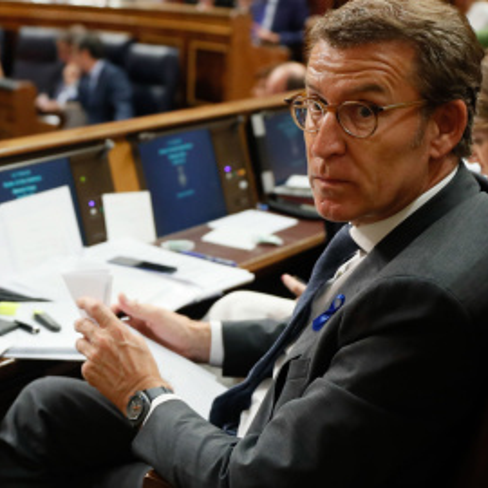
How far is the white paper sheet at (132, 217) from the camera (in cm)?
260.5
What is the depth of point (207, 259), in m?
2.438
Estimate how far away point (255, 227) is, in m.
2.787
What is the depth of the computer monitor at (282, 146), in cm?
317.0
